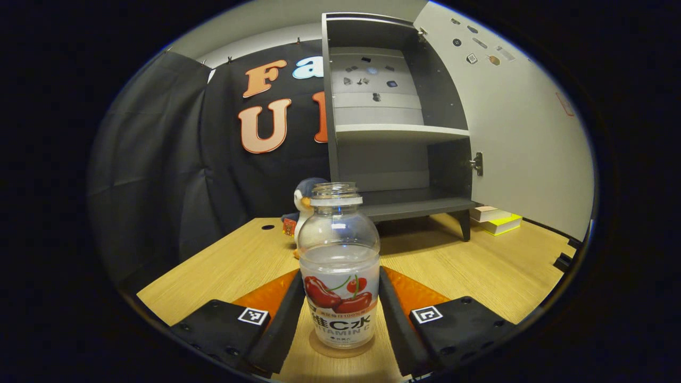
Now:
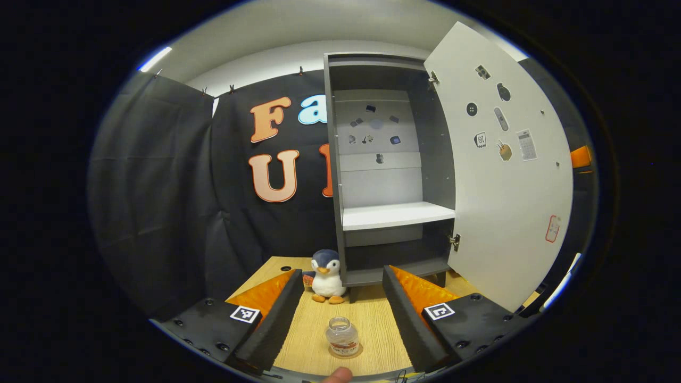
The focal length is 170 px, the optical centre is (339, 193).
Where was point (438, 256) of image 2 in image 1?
[455, 196]
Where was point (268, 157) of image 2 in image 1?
[258, 108]
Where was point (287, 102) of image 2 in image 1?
[283, 63]
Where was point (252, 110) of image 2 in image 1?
[247, 73]
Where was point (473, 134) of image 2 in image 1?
[464, 57]
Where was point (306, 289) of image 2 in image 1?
[290, 246]
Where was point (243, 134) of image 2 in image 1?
[236, 93]
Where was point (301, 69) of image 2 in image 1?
[299, 39]
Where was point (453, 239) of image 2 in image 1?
[473, 162]
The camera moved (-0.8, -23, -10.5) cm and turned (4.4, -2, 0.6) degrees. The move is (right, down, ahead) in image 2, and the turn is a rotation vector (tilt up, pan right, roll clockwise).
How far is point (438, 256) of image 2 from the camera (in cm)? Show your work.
In image 1: (455, 196)
Lens distortion: too large to triangulate
Depth ≈ 50.8 cm
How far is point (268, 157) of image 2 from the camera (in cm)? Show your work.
In image 1: (258, 108)
Lens distortion: too large to triangulate
Depth ≈ 96.2 cm
